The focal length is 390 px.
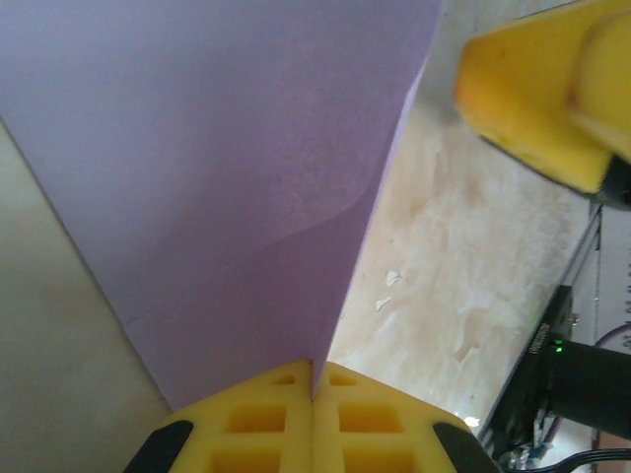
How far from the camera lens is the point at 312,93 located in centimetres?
9.9

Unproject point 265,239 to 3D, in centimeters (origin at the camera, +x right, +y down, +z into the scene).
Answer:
(-1.1, 0.0, 9.5)

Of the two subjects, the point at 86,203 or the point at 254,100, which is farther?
the point at 254,100

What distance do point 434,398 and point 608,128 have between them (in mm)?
158

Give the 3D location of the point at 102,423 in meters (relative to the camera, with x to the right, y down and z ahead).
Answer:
(-0.041, 0.036, 0.076)

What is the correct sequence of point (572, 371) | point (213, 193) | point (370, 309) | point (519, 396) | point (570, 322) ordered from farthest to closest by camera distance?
point (570, 322), point (572, 371), point (519, 396), point (370, 309), point (213, 193)

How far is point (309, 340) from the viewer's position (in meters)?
0.099

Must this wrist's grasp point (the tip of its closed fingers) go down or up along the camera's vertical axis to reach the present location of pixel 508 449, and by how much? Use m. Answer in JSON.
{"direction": "down", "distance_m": 0.111}

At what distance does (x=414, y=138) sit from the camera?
0.153 m

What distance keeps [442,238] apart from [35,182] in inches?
6.17

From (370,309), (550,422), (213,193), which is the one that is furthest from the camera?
(550,422)

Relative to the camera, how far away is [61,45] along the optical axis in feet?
0.215

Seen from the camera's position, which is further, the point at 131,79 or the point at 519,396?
the point at 519,396

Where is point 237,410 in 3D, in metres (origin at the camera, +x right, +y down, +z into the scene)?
(-0.013, 0.031, 0.071)

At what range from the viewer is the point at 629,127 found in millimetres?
62

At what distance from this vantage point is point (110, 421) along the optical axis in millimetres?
77

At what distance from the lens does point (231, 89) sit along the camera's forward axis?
8.9cm

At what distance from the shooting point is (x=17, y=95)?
62mm

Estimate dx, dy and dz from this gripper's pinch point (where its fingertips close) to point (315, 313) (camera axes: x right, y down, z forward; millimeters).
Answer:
(1, -15, 6)

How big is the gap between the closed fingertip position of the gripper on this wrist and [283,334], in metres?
0.013

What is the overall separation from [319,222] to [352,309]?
0.046 m

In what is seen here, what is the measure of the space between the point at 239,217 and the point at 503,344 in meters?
0.238

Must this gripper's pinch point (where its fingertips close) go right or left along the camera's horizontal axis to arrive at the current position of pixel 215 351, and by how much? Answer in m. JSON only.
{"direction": "left", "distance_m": 0.023}

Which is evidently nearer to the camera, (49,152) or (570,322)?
(49,152)

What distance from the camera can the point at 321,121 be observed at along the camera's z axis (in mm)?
101

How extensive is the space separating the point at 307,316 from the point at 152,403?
40 millimetres
